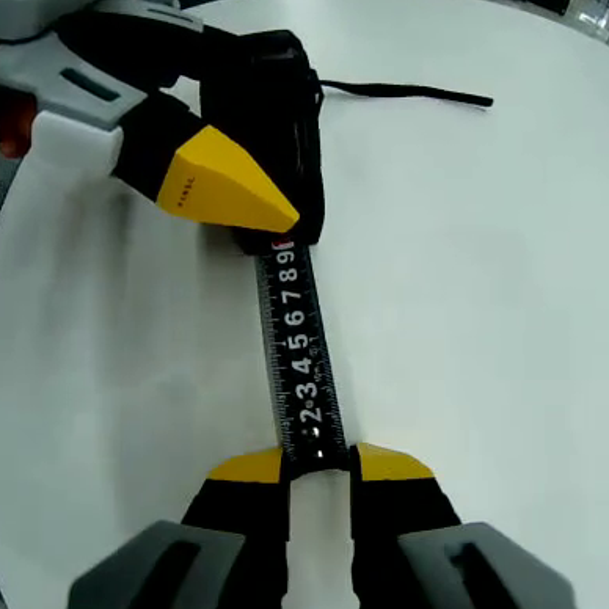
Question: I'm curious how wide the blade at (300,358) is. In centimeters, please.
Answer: 2.2 centimeters.

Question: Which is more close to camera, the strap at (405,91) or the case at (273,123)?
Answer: The case.

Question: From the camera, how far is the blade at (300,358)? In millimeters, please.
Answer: 121 millimeters.

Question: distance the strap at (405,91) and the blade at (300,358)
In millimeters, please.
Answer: 202 millimeters.

